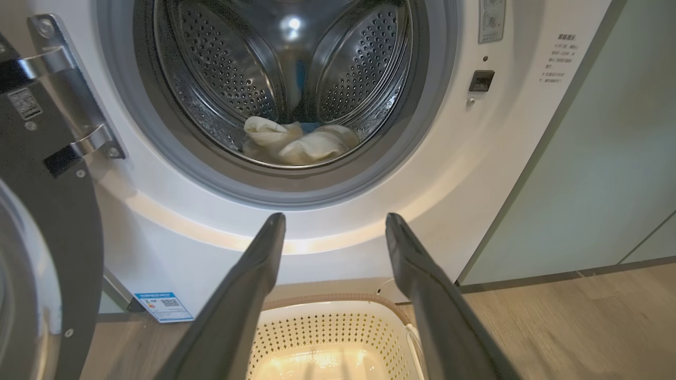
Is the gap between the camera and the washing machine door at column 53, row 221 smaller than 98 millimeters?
nope
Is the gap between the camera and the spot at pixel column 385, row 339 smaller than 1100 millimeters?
yep
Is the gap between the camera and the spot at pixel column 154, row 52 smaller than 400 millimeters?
yep
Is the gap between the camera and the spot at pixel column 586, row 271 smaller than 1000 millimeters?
yep
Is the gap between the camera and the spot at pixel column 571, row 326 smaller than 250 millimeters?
nope
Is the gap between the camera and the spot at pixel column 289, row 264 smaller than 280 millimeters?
nope
